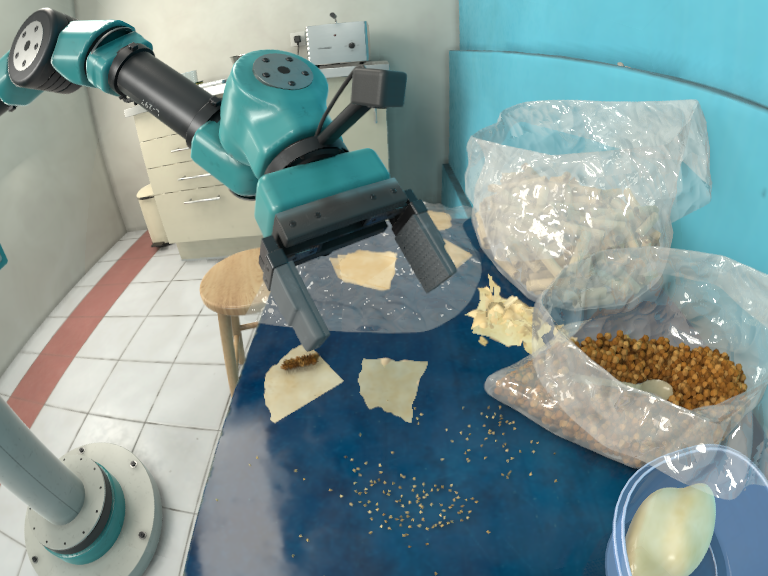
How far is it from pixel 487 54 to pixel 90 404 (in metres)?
1.955

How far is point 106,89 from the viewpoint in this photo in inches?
12.16

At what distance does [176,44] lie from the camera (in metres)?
1.689

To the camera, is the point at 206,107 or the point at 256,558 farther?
the point at 206,107

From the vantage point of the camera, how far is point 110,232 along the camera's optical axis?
86.70 inches

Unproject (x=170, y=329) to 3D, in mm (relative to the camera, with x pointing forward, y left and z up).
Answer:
(1481, 933, -181)

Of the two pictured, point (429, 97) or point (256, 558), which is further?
point (429, 97)

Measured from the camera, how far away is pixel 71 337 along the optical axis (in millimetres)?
1440

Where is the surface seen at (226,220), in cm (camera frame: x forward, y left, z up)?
(176.1, 78.1, 33.5)

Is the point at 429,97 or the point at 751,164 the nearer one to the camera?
the point at 751,164

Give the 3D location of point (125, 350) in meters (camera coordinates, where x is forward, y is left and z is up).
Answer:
(1.371, 1.117, -0.270)

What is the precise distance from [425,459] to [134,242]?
269.7 centimetres

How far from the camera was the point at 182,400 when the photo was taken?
1.165m

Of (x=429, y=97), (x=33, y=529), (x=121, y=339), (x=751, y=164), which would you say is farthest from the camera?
(x=429, y=97)

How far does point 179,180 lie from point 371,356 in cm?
167.5

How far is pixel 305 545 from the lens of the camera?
19.6 cm

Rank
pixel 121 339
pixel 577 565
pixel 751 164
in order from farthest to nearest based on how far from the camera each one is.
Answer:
1. pixel 121 339
2. pixel 751 164
3. pixel 577 565

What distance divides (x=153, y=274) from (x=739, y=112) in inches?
91.67

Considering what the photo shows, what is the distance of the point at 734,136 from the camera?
254 millimetres

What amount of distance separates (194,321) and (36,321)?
1107mm

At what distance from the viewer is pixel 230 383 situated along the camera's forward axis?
98.6cm

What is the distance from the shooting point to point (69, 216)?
1.773 metres

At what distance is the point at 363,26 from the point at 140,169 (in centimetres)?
177.1
